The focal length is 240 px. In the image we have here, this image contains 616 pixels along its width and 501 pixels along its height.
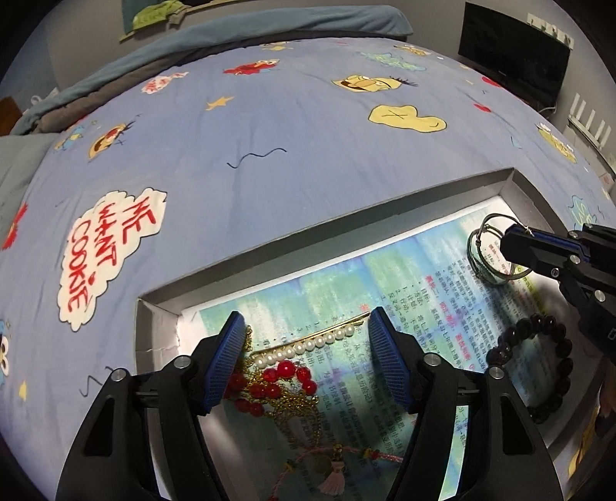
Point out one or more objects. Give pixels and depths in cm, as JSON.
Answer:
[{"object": "grey cardboard tray", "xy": [154, 332], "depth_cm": 10.8}, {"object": "gold pearl hair clip", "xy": [308, 345], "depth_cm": 11.8}]

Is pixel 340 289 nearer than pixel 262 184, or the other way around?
pixel 340 289

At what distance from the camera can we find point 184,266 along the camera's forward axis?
0.149 m

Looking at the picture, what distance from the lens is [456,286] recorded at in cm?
12.7

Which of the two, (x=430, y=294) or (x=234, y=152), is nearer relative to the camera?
(x=430, y=294)

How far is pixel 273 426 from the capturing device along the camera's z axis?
0.096 metres

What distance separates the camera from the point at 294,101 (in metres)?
0.269

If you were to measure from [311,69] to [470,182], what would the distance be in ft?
1.271

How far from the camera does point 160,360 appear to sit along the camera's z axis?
10.4cm

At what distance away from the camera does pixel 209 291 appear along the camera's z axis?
0.408 feet

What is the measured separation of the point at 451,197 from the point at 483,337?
3.72 inches

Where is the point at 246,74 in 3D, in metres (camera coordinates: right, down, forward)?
(-0.125, -0.365, 0.368)

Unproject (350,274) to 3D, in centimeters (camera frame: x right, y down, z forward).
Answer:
(2.6, 1.2, 13.8)

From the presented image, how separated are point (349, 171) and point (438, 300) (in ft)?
0.400

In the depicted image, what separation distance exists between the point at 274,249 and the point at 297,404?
8.0cm

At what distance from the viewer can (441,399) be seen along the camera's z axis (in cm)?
5.3

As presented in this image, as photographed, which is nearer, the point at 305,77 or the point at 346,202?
the point at 346,202

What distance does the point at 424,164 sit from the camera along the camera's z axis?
7.41 inches
